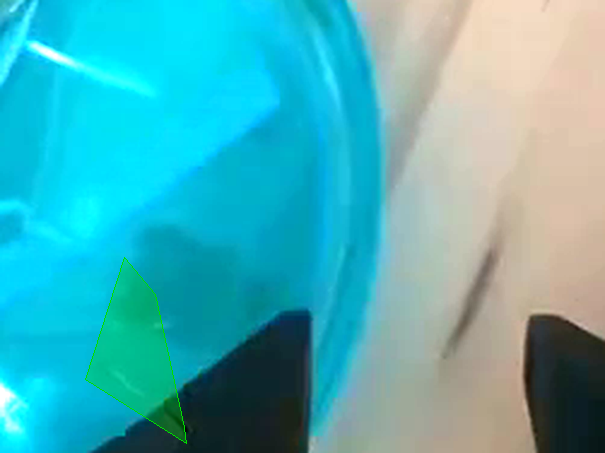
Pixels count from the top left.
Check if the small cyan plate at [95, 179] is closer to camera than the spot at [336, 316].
No
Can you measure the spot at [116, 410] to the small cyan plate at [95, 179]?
5 centimeters
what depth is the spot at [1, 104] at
18 centimeters
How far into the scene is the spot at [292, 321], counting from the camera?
10 centimeters
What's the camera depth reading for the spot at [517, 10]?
13 centimeters
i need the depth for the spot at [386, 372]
13 centimeters
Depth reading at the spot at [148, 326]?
15 centimeters
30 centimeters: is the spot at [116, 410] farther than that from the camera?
No
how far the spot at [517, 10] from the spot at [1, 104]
11 centimeters
